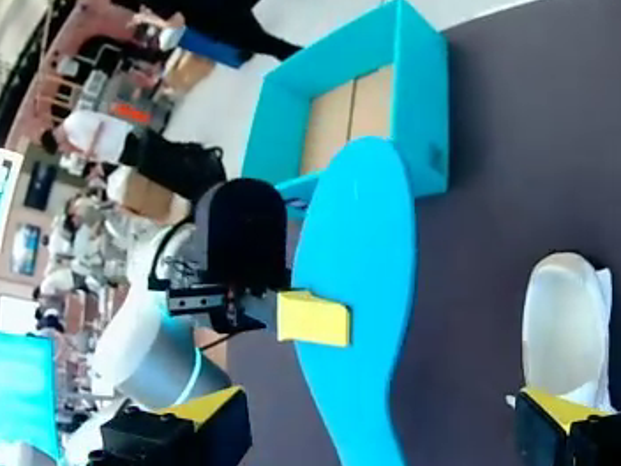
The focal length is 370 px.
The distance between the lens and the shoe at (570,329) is 28cm.
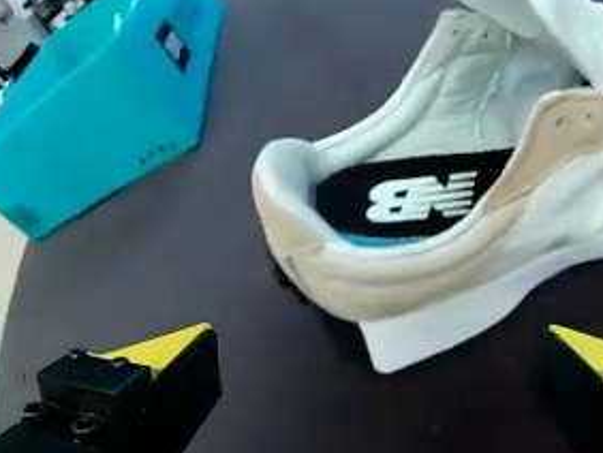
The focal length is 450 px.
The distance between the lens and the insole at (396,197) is 19cm.
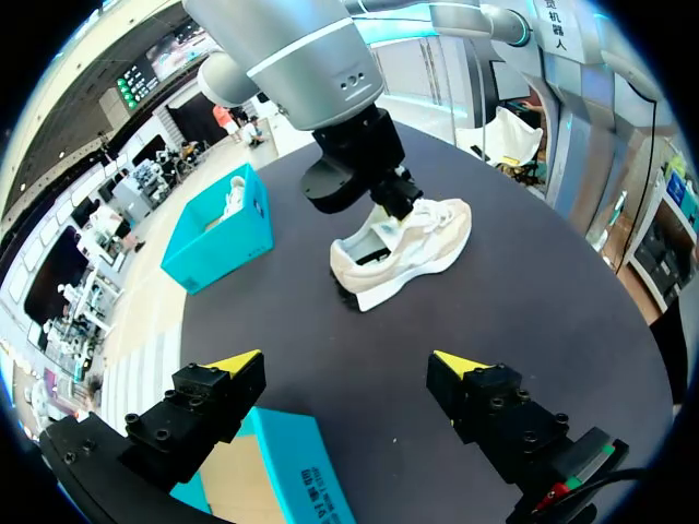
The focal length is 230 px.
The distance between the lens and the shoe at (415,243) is 33cm.
